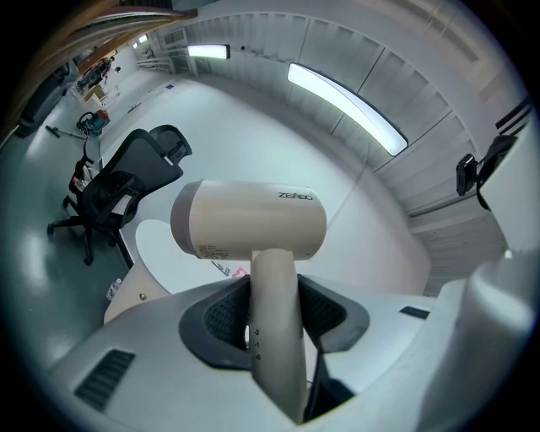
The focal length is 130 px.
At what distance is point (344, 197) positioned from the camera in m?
1.124

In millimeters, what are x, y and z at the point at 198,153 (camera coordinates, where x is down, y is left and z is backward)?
(-609, 714, -1096)

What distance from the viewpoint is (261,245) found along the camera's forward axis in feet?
0.310

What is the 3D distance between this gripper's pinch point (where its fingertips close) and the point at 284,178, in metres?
1.069

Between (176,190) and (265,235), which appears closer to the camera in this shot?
(265,235)

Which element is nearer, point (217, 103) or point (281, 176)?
point (281, 176)

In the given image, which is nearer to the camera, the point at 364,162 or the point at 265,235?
the point at 265,235

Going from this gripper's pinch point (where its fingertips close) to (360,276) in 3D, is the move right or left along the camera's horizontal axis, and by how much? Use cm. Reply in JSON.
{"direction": "right", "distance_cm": 80.3}

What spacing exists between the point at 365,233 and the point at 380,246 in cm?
24.2

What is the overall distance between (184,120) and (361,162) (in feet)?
7.456

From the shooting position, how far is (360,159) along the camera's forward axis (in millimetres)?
1295

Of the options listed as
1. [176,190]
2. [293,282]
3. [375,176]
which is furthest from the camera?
[375,176]

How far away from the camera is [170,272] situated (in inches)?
14.62

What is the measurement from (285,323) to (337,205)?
3.949 ft

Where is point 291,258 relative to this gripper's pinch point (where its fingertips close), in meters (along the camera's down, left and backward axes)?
(-0.019, -0.008, 0.015)

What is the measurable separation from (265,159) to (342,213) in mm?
882

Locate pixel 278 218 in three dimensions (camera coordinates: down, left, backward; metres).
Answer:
(0.003, -0.006, -0.093)

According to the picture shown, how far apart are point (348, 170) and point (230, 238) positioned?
1.521 meters

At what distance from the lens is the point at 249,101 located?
1.391m

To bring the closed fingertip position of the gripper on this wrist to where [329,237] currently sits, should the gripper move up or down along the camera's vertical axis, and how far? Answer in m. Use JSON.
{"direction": "down", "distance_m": 0.142}

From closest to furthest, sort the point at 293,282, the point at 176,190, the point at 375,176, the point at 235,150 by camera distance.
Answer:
the point at 293,282 < the point at 176,190 < the point at 235,150 < the point at 375,176

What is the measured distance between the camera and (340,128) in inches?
48.02

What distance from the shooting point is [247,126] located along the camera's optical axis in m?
1.243

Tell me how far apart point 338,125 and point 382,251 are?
1.476 metres

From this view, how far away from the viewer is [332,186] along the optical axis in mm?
1136

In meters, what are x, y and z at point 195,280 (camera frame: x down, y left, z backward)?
(0.279, 0.316, -0.455)

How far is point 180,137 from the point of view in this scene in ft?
2.008
